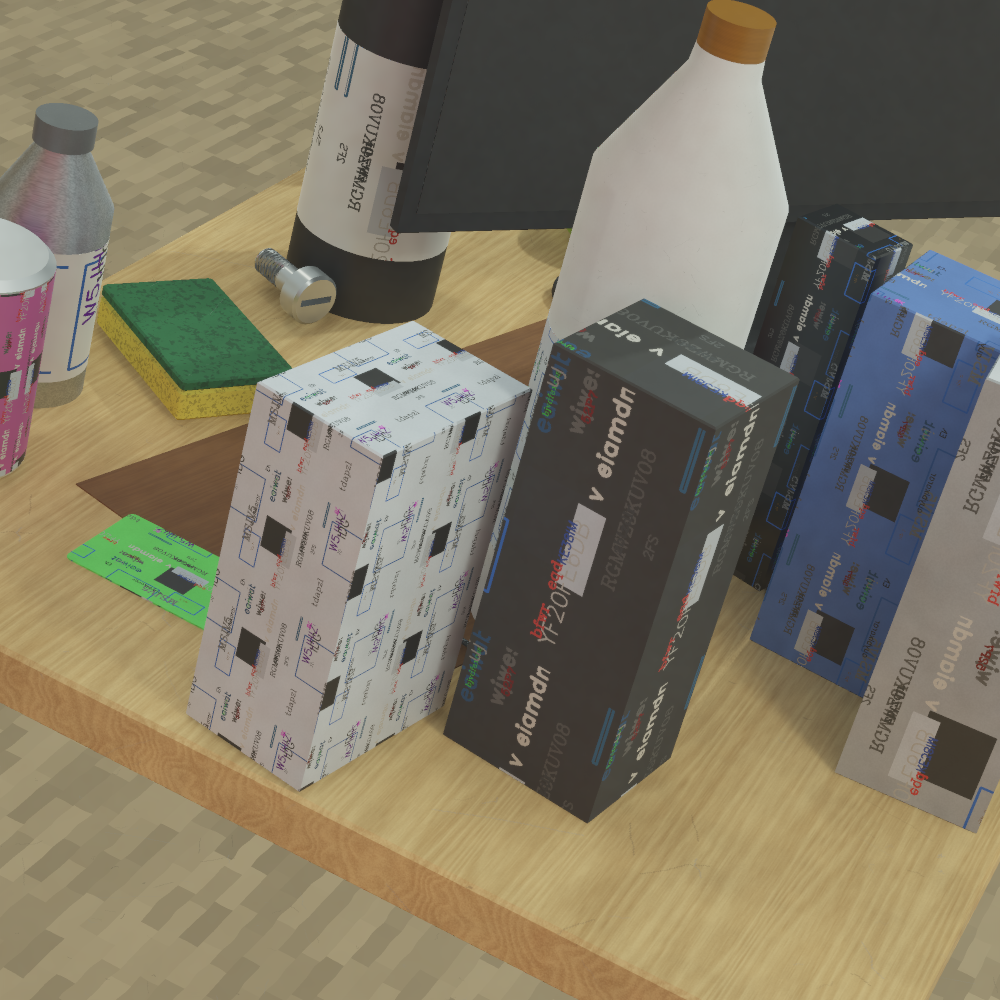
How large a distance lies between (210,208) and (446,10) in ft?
8.060

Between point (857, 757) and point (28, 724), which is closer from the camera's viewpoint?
point (857, 757)

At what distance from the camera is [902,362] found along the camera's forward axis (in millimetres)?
1143

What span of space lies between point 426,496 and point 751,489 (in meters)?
0.139

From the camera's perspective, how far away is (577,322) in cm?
109.9

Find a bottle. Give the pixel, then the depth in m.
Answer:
[73, 232], 1.214 m

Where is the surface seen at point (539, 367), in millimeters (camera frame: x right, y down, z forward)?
(18, -59, 1131)

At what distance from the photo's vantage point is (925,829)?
3.729 ft

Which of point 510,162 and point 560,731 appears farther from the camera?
point 510,162

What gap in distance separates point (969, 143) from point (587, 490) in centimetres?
57.1

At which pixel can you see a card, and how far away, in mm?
(153,566), 1165 mm

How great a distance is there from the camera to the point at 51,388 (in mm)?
1259

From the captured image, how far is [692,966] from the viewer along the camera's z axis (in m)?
1.018

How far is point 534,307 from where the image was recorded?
1.491 meters

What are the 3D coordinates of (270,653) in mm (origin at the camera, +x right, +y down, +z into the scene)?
(-94, 63, 1036)

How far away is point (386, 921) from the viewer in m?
2.447

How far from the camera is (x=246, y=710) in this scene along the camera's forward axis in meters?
1.055

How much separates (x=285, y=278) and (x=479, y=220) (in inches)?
4.91

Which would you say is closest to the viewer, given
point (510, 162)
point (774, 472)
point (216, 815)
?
point (774, 472)
